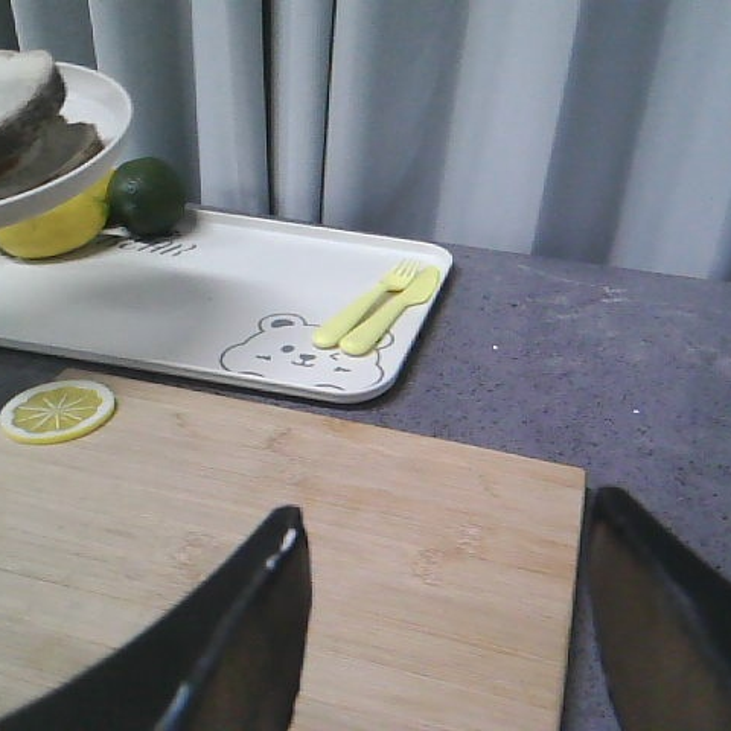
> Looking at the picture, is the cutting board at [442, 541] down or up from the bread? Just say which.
Down
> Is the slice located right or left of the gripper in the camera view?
Left
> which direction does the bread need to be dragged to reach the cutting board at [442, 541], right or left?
Right
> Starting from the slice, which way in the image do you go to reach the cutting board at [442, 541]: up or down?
Down
